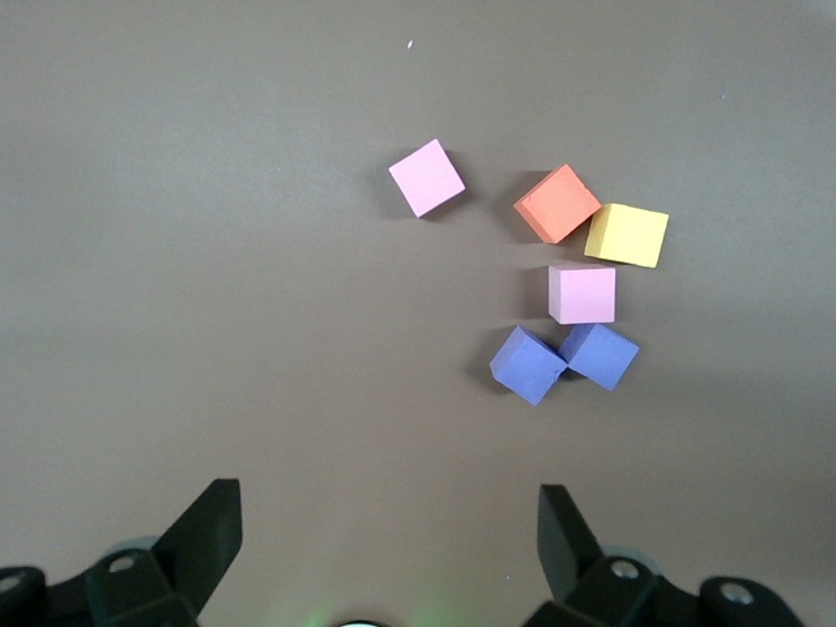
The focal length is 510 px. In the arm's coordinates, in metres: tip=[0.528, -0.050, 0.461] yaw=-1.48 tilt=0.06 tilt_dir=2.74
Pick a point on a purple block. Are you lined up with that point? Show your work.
Purple block: at (527, 366)
Going straight down, the gripper lands at: (425, 315)
Offset right in the image ≈ 0.116 m
Offset up in the image ≈ -0.051 m
Image right, in the arm's axes = (cos(yaw), sin(yaw)) = (cos(-1.48), sin(-1.48)) = (0.091, -0.996)
Image up, in the arm's axes = (-sin(yaw), cos(yaw)) = (0.996, 0.091)
Move = offset right × image right + offset up × image up = 0.116 × (0.091, -0.996) + (-0.051) × (0.996, 0.091) = (-0.040, -0.120) m
Target = tip + move = (0.528, -0.050) + (-0.040, -0.120) = (0.488, -0.170) m
Distance to move = √((-0.040)² + (-0.120)²) = 0.126 m
Lined up (within 0.02 m)? 0.126 ≥ 0.02, so no
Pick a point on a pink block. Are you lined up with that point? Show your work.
Pink block: at (427, 179)
Going straight down, the gripper lands at: (425, 315)
Offset right in the image ≈ 0.006 m
Offset up in the image ≈ 0.155 m
Image right, in the arm's axes = (cos(yaw), sin(yaw)) = (cos(-1.48), sin(-1.48)) = (0.091, -0.996)
Image up, in the arm's axes = (-sin(yaw), cos(yaw)) = (0.996, 0.091)
Move = offset right × image right + offset up × image up = 0.006 × (0.091, -0.996) + 0.155 × (0.996, 0.091) = (0.155, 0.008) m
Target = tip + move = (0.528, -0.050) + (0.155, 0.008) = (0.683, -0.042) m
Distance to move = √(0.155² + 0.008²) = 0.155 m
Lined up (within 0.02 m)? 0.155 ≥ 0.02, so no
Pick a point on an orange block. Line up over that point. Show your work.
Orange block: at (555, 208)
Going straight down, the gripper lands at: (425, 315)
Offset right in the image ≈ 0.143 m
Offset up in the image ≈ 0.124 m
Image right, in the arm's axes = (cos(yaw), sin(yaw)) = (cos(-1.48), sin(-1.48)) = (0.091, -0.996)
Image up, in the arm's axes = (-sin(yaw), cos(yaw)) = (0.996, 0.091)
Move = offset right × image right + offset up × image up = 0.143 × (0.091, -0.996) + 0.124 × (0.996, 0.091) = (0.137, -0.131) m
Target = tip + move = (0.528, -0.050) + (0.137, -0.131) = (0.665, -0.181) m
Distance to move = √(0.137² + (-0.131)²) = 0.190 m
Lined up already (within 0.02 m)? 0.190 ≥ 0.02, so no
